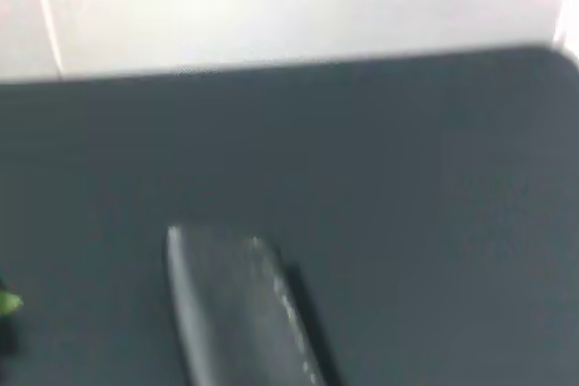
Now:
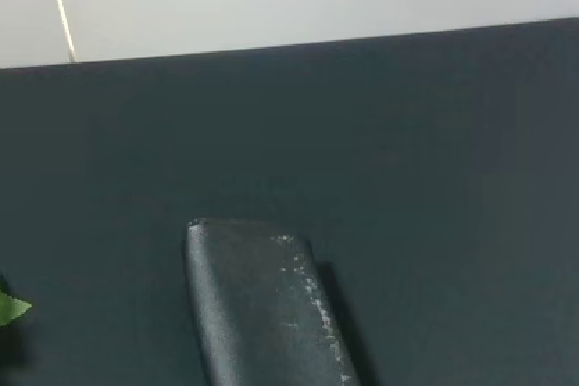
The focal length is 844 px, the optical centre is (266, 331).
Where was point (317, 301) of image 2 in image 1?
[283, 300]
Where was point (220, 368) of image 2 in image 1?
[195, 356]
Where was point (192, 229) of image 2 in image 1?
[171, 235]
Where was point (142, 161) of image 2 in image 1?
[124, 170]
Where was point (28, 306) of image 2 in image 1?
[19, 301]
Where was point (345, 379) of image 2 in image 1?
[307, 368]
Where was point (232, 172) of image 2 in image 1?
[207, 182]
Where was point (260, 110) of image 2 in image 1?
[234, 124]
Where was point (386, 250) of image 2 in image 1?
[347, 254]
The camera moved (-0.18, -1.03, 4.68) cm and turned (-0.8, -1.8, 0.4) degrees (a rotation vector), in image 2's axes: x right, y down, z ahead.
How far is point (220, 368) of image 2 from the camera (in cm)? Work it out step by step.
Same point in image 1: (195, 356)
Lens distortion: small
Corrected for the turn = (195, 356) rotated by (0.8, 1.8, -0.4) degrees = (222, 345)
Disparity in y = 345 - 368 = -23 px
Pixels from centre = 345 - 331 = 14 px
Depth = (focal length * move down - pixels from centre * move ahead) / disparity = (844 * (-1.03) - 14 * 4.68) / (-23) = (-869.32 - 65.52) / (-23) = -934.84 / (-23) = 40.6 cm
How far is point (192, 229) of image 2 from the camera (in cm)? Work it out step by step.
Same point in image 1: (171, 235)
Lens distortion: small
Corrected for the turn = (171, 235) rotated by (0.8, 1.8, -0.4) degrees = (197, 224)
Disparity in x = 197 - 192 = 5 px, too small to triangulate
Depth by eye ≈ 45.7 cm
